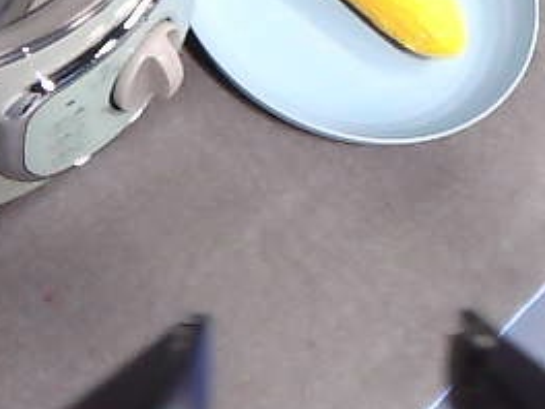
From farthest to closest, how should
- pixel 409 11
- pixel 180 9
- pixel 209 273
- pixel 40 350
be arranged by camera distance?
pixel 409 11 > pixel 209 273 > pixel 40 350 > pixel 180 9

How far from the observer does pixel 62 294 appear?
1.337 ft

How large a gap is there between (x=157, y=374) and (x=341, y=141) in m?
0.350

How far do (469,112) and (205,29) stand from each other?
0.453 ft

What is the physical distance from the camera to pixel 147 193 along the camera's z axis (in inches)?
16.95

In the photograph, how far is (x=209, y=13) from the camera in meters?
0.463

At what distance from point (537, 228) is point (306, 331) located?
0.134m

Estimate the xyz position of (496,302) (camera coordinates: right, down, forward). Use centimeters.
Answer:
(10.8, 4.7, 44.8)

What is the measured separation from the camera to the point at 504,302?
44.9cm

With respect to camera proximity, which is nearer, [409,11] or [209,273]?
[209,273]

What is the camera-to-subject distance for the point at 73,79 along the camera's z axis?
1.041ft

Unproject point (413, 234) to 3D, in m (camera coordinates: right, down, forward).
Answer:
(0.069, 0.015, 0.452)

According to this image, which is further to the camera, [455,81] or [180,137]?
[455,81]

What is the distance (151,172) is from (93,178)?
0.085 ft

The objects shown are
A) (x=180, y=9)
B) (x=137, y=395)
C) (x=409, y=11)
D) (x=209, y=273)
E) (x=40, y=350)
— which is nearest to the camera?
(x=137, y=395)

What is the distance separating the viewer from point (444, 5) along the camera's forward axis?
46.8cm

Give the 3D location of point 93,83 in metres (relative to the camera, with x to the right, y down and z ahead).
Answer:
(-0.061, -0.042, 0.326)

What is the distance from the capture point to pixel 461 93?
1.563 ft

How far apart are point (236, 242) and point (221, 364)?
0.182ft

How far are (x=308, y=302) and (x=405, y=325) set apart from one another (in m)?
0.047

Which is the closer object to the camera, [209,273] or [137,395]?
[137,395]

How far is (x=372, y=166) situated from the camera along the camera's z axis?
1.507 feet

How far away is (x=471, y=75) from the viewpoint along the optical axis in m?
0.481
